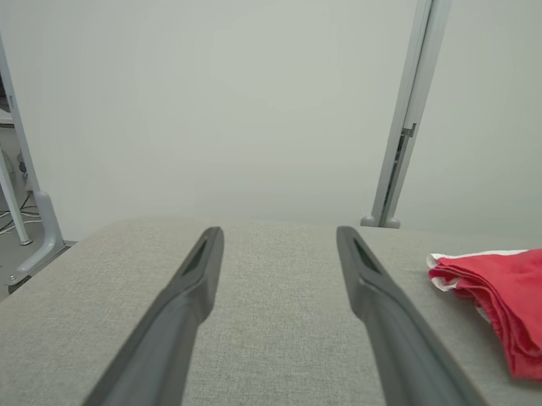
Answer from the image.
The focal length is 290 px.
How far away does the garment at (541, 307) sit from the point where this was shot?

21.5 cm

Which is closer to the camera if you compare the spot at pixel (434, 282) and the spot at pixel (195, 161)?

The spot at pixel (434, 282)

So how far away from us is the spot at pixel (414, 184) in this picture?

76.0 cm

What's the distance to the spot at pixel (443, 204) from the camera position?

77.3 cm

